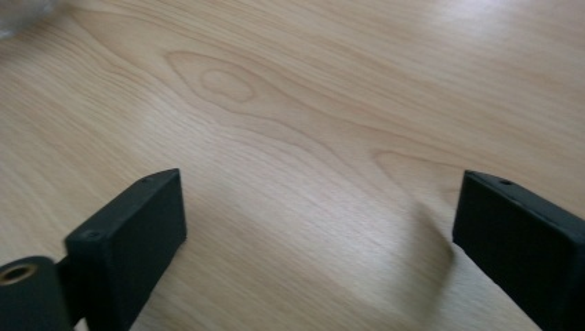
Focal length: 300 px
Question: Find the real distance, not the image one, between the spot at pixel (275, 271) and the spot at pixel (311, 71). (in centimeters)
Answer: Roughly 8.5 centimeters.

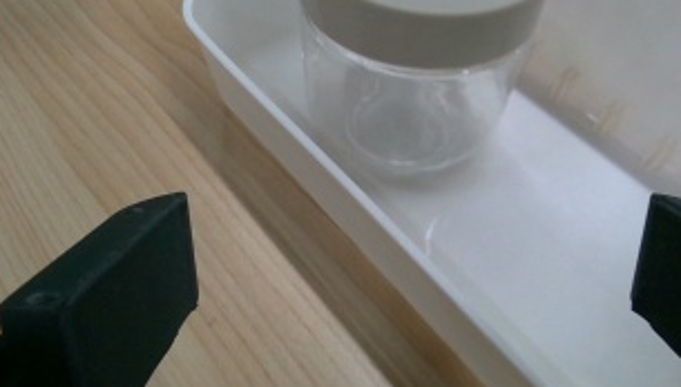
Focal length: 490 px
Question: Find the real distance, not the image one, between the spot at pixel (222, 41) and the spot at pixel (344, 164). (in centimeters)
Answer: Roughly 7.8 centimeters.

